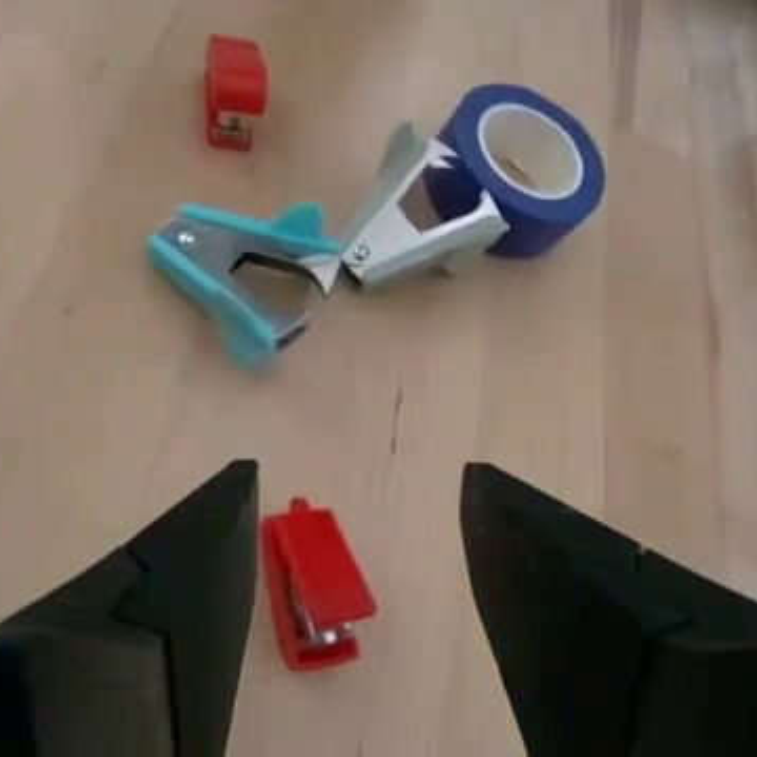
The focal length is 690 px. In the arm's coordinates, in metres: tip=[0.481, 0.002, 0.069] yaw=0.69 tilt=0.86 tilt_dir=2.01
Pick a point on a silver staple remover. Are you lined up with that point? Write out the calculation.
Silver staple remover: pixel (390, 236)
Going straight down, the gripper lands at: (274, 567)
Gap right in the image: about 0.036 m
Gap up in the image: about 0.106 m
Image right, in the arm's axes = (cos(yaw), sin(yaw)) = (cos(0.69), sin(0.69)) = (0.771, 0.637)
Image up, in the arm's axes = (-sin(yaw), cos(yaw)) = (-0.637, 0.771)
Move = gap right * image right + gap up * image up = 0.036 * (0.771, 0.637) + 0.106 * (-0.637, 0.771) = (-0.040, 0.105) m
New position = tip + move = (0.481, 0.002) + (-0.040, 0.105) = (0.441, 0.107) m
Distance to move = sqrt((-0.040)^2 + 0.105^2) = 0.112 m
Lined up (within 0.02 m)? 0.112 >= 0.02, so no
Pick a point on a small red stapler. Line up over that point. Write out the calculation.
Small red stapler: pixel (320, 585)
Going straight down, the gripper lands at: (274, 567)
Gap right in the image: about 0.009 m
Gap up in the image: about -0.005 m
Image right, in the arm's axes = (cos(yaw), sin(yaw)) = (cos(0.69), sin(0.69)) = (0.771, 0.637)
Image up, in the arm's axes = (-sin(yaw), cos(yaw)) = (-0.637, 0.771)
Move = gap right * image right + gap up * image up = 0.009 * (0.771, 0.637) + (-0.005) * (-0.637, 0.771) = (0.010, 0.002) m
New position = tip + move = (0.481, 0.002) + (0.010, 0.002) = (0.491, 0.004) m
Distance to move = sqrt(0.010^2 + 0.002^2) = 0.010 m
Lined up to begin with (within 0.02 m)? 0.010 < 0.02, so yes
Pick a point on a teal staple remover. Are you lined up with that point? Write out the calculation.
Teal staple remover: pixel (209, 251)
Going straight down, the gripper lands at: (274, 567)
Gap right in the image: about -0.021 m
Gap up in the image: about 0.090 m
Image right, in the arm's axes = (cos(yaw), sin(yaw)) = (cos(0.69), sin(0.69)) = (0.771, 0.637)
Image up, in the arm's axes = (-sin(yaw), cos(yaw)) = (-0.637, 0.771)
Move = gap right * image right + gap up * image up = -0.021 * (0.771, 0.637) + 0.090 * (-0.637, 0.771) = (-0.074, 0.056) m
New position = tip + move = (0.481, 0.002) + (-0.074, 0.056) = (0.407, 0.058) m
Distance to move = sqrt((-0.074)^2 + 0.056^2) = 0.093 m
Lined up (within 0.02 m)? 0.093 >= 0.02, so no
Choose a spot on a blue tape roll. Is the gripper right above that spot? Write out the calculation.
Blue tape roll: pixel (537, 162)
Going straight down, the gripper lands at: (274, 567)
Gap right in the image: about 0.093 m
Gap up in the image: about 0.147 m
Image right, in the arm's axes = (cos(yaw), sin(yaw)) = (cos(0.69), sin(0.69)) = (0.771, 0.637)
Image up, in the arm's axes = (-sin(yaw), cos(yaw)) = (-0.637, 0.771)
Move = gap right * image right + gap up * image up = 0.093 * (0.771, 0.637) + 0.147 * (-0.637, 0.771) = (-0.022, 0.173) m
New position = tip + move = (0.481, 0.002) + (-0.022, 0.173) = (0.459, 0.175) m
Distance to move = sqrt((-0.022)^2 + 0.173^2) = 0.174 m
Lined up (within 0.02 m)? 0.174 >= 0.02, so no
